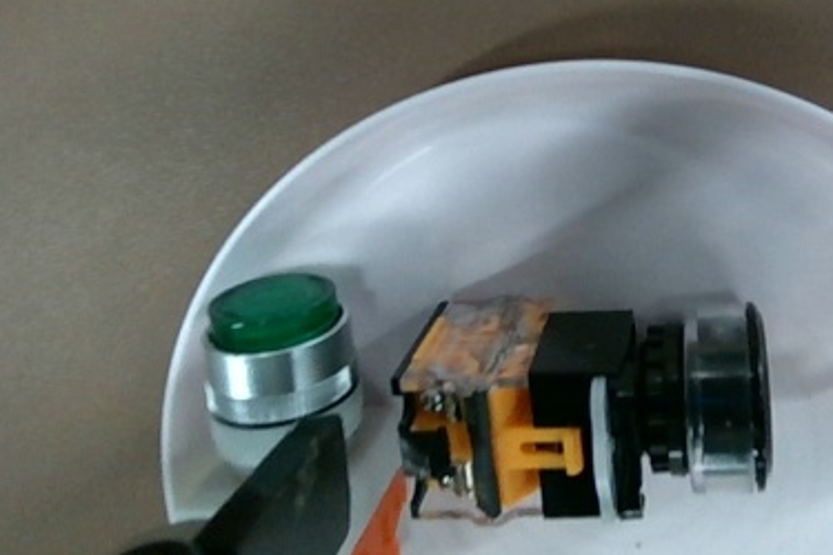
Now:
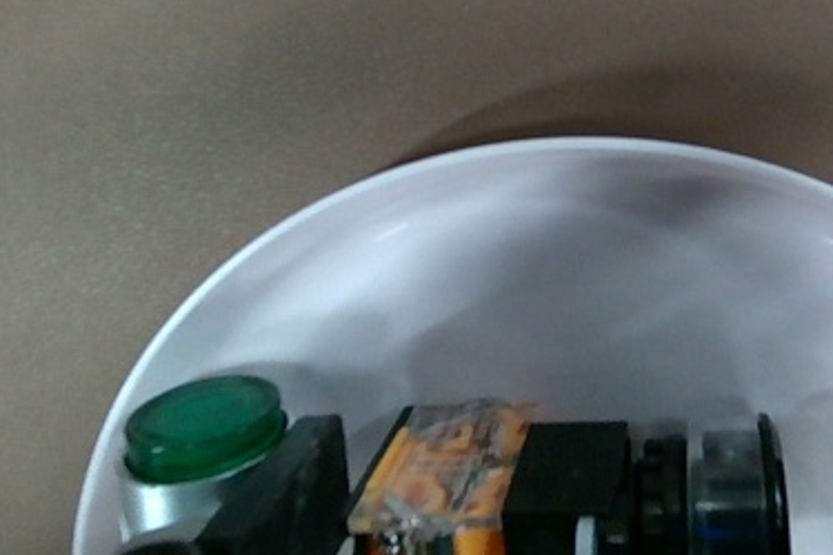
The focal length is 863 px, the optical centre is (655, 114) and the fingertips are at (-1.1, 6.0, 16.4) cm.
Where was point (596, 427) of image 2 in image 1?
[606, 314]
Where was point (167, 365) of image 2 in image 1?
[237, 264]
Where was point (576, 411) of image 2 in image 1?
[588, 305]
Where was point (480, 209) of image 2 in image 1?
[506, 127]
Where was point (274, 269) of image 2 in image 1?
[327, 181]
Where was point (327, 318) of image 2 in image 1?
[374, 224]
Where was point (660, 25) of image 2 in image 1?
out of view
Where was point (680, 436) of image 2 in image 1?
[679, 322]
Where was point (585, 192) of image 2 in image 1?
[598, 111]
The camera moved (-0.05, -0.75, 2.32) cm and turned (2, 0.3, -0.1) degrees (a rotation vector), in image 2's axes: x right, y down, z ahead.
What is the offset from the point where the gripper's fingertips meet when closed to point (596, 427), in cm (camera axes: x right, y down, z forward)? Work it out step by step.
Same point in image 1: (606, 314)
Lens distortion: small
With the camera's turn undone = (606, 314) rotated by (-2, -0.3, 0.1) degrees = (601, 346)
Shift in y = 346 - 427 = -81 px
Pixels from centre = 346 - 114 = 232 px
Depth = (focal length * move down - pixels from centre * move ahead) / shift = (863 * (-0.75) - 232 * 2.32) / (-81) = (-647.25 - 538.24) / (-81) = -1185.49 / (-81) = 14.6 cm
Right of the camera = (x - centre x) * depth / focal length = (596 - 655) * 14.6 / 863 = -1.0 cm
Down from the camera = (y - centre y) * depth / focal length = (427 - 114) * 14.6 / 863 = 5.3 cm
From the fingertips = (right, down, depth) - fingertips = (-1.0, 5.3, 14.6) - (-1.1, 6.0, 16.4) = (0.1, -0.7, -1.8) cm
Between the fingers? yes
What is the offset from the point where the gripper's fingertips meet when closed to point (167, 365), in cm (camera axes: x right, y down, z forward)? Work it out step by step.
Same point in image 1: (237, 264)
Lens distortion: small
With the camera's turn undone = (237, 264) rotated by (-2, -0.3, 0.1) degrees = (228, 295)
Shift in y = 295 - 365 = -70 px
Pixels from centre = 295 - 114 = 181 px
Depth = (focal length * move down - pixels from centre * move ahead) / shift = (863 * (-0.75) - 181 * 2.32) / (-70) = (-647.25 - 419.92) / (-70) = -1067.17 / (-70) = 15.2 cm
Right of the camera: about -8.7 cm
Down from the camera: about 4.5 cm
From the fingertips = (right, down, depth) - fingertips = (-8.7, 4.5, 15.2) - (-1.1, 6.0, 16.4) = (-7.6, -1.5, -1.2) cm
Between the fingers? no
